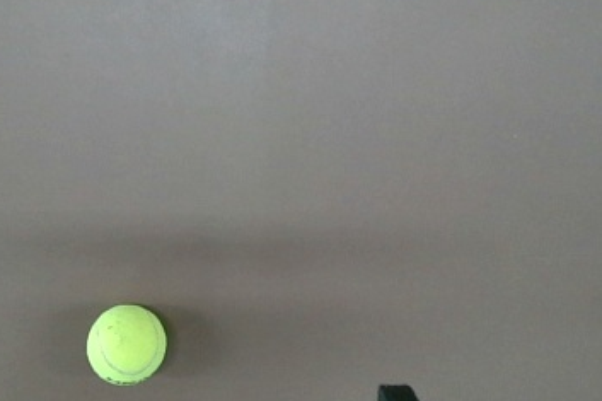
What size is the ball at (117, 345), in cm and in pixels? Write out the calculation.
Real size ≈ 6.4 cm
Opposite edges: (87, 345), (166, 345)
Apparent size = 166 − 87 = 79 px
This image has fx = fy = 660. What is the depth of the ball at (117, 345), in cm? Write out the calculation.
Distance from the camera = focal length × real size / apparent size = 660 × 6.4 / 79 = 53.5 cm
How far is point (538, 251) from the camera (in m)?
0.587
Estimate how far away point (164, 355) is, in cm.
59.1
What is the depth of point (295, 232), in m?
0.584
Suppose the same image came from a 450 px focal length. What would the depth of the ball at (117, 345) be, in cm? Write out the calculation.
Distance from the camera = focal length × real size / apparent size = 450 × 6.4 / 79 = 36.5 cm
